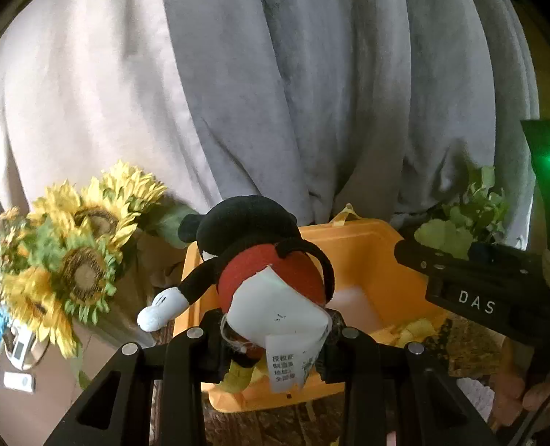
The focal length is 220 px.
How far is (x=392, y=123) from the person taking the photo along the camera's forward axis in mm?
252

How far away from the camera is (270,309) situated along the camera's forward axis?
65 millimetres

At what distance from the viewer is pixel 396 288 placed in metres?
0.277

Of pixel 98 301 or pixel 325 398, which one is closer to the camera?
pixel 98 301

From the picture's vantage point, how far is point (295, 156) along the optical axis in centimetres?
30.0

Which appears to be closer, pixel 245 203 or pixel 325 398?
pixel 245 203

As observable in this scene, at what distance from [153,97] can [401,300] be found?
0.452 metres

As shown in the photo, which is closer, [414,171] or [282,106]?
[282,106]

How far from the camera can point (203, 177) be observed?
14.39 inches

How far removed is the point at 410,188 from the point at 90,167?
23.62 inches

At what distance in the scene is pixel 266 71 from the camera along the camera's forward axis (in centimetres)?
22.1

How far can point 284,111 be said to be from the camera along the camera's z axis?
0.839 feet

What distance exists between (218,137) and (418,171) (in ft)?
1.209

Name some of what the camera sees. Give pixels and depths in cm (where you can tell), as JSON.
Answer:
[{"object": "patterned cloth", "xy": [282, 430]}, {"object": "open orange bin", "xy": [379, 249], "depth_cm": 31.6}]

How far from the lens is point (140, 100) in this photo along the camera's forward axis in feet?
0.732

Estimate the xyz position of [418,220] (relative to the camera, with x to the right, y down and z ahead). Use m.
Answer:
(0.339, -0.010, 0.452)

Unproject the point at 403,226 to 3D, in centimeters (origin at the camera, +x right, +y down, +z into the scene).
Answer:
(29.7, 0.6, 45.8)

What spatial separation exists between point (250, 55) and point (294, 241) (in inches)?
9.47
